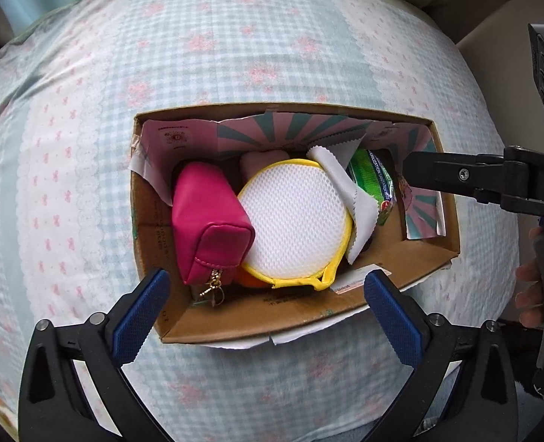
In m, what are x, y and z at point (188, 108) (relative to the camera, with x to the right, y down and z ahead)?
(-0.064, -0.085, 0.153)

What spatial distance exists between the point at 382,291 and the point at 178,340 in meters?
0.136

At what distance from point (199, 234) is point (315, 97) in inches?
10.04

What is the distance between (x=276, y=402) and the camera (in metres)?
0.243

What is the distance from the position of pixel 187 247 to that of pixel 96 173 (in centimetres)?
19.0

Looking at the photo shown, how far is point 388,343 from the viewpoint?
28.6cm

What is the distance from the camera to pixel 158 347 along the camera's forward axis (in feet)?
0.729

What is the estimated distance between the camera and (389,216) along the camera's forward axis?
0.972 ft

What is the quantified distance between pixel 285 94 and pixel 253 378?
0.374 metres

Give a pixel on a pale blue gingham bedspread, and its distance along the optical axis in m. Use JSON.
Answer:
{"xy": [81, 163], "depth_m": 0.215}

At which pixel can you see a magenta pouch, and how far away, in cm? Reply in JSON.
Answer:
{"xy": [208, 219], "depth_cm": 14.8}

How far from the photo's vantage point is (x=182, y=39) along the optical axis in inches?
9.82

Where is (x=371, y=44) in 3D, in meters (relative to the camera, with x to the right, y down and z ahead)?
(0.201, -0.342, 0.323)

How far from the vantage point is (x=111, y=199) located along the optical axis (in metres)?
0.224

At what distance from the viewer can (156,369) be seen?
0.218m

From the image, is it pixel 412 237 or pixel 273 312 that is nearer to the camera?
pixel 273 312

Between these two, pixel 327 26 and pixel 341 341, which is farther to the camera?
pixel 327 26

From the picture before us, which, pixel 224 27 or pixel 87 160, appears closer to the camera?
pixel 87 160

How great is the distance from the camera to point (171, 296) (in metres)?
0.173
